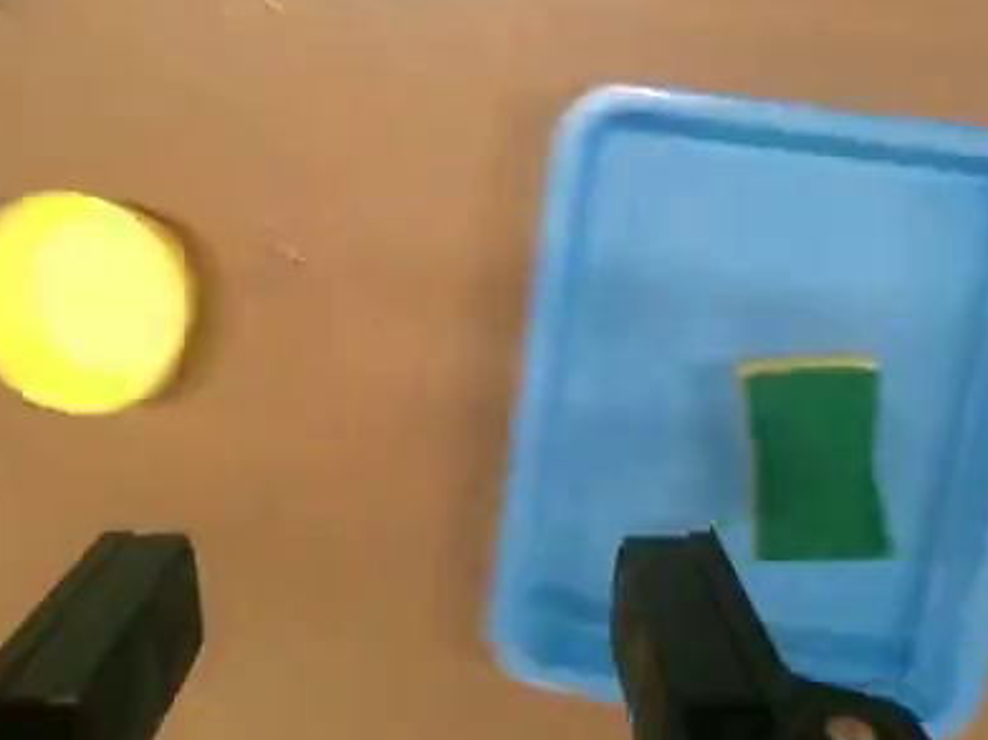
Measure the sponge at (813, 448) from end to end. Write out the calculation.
True size ≈ 10.6 cm
Endpoints: (807, 360), (821, 559)
Apparent size = √((821 - 807)² + (559 - 360)²) = 199 px
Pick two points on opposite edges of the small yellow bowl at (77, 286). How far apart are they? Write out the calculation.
True size ≈ 11.7 cm
Endpoints: (46, 404), (104, 200)
Apparent size = √((104 - 46)² + (404 - 200)²) = 212 px
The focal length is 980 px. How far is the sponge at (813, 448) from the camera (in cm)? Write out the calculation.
Depth = focal length × true size / apparent size = 980 × 10.6 / 199 = 52.2 cm
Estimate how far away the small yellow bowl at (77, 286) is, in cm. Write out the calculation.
Depth = focal length × true size / apparent size = 980 × 11.7 / 212 = 54.1 cm
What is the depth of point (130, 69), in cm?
53.6
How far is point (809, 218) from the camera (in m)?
0.510
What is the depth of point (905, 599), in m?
0.537
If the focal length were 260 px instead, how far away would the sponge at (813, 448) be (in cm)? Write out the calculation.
Depth = focal length × true size / apparent size = 260 × 10.6 / 199 = 13.8 cm
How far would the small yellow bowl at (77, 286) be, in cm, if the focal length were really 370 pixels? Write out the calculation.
Depth = focal length × true size / apparent size = 370 × 11.7 / 212 = 20.4 cm
